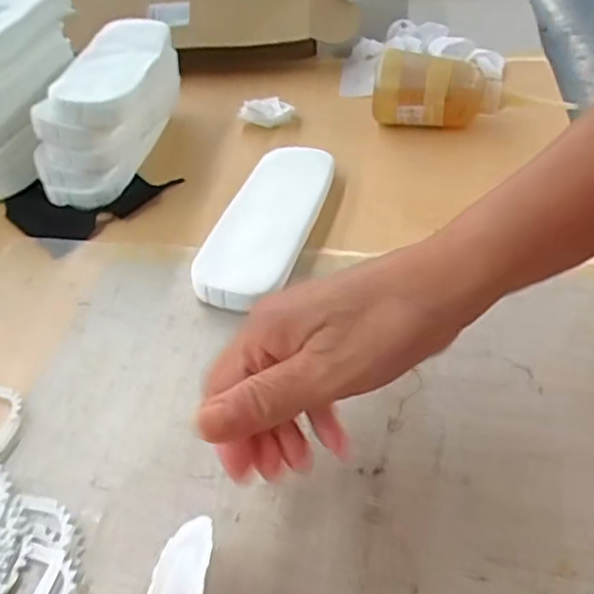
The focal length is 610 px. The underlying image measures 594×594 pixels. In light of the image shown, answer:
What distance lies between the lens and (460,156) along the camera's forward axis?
1.833 feet

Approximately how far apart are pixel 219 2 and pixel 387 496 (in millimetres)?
626

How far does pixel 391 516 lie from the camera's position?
298 millimetres

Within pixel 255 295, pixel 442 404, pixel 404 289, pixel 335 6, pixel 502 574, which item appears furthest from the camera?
pixel 335 6

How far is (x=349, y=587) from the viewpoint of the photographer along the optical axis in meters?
0.27

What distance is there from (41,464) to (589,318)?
33.4 centimetres

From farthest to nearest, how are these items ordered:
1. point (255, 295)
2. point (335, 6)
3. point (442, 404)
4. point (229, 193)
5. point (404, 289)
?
point (335, 6) > point (229, 193) > point (255, 295) > point (442, 404) > point (404, 289)

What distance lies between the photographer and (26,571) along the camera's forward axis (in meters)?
0.29

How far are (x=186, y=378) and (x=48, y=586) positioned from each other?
13.2cm

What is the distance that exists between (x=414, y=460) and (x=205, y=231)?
10.07 inches

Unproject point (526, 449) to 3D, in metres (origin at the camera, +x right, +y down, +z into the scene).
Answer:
(0.121, 0.080, 0.321)

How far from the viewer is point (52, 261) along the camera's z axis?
47.2cm

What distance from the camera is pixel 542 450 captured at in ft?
1.05

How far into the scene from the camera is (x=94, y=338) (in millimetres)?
406

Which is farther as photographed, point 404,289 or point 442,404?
point 442,404

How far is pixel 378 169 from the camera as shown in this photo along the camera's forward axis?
1.739ft

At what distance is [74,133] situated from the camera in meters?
0.48

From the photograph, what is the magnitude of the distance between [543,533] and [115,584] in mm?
201

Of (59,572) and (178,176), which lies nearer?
(59,572)

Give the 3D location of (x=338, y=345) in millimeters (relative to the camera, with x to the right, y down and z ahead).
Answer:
(17, 19, 246)

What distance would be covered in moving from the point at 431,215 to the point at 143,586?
1.083ft

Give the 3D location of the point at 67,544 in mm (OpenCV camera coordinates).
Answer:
(-111, 120, 295)

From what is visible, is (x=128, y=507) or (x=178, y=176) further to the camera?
(x=178, y=176)
